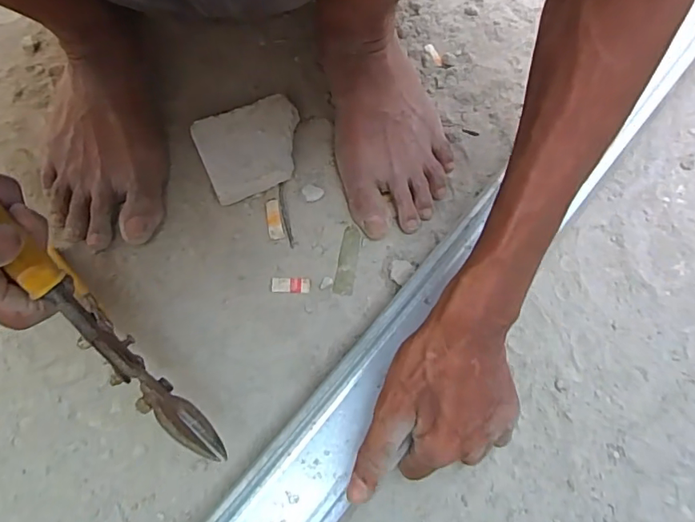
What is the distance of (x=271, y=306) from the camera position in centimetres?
40.7

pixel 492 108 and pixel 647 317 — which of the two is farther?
pixel 492 108

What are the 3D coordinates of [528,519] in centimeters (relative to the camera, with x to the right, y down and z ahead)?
(13.0, 18.6, 36.5)

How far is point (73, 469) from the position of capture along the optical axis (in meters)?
0.37

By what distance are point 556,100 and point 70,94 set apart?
37.1 cm

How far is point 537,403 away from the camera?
39.2 centimetres

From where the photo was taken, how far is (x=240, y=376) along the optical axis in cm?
39.2

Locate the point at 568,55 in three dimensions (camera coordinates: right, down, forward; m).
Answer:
(0.120, -0.111, 0.274)

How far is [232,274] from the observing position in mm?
415

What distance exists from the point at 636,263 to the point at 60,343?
1.553 feet

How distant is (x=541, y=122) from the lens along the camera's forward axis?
283 millimetres

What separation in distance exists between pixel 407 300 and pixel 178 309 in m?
0.18

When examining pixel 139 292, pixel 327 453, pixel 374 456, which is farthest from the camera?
pixel 139 292

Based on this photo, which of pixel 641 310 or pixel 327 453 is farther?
pixel 641 310

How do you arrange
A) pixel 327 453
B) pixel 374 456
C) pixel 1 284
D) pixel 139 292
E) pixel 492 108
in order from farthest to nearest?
pixel 492 108 → pixel 139 292 → pixel 327 453 → pixel 374 456 → pixel 1 284

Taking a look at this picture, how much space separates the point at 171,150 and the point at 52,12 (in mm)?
128

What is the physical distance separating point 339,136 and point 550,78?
7.31 inches

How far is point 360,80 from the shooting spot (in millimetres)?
401

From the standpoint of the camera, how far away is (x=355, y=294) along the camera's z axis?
41.3cm

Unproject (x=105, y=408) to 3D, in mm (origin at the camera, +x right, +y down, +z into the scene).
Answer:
(-182, 111, 380)

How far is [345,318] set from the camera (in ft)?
1.33

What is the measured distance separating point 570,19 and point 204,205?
0.987 feet
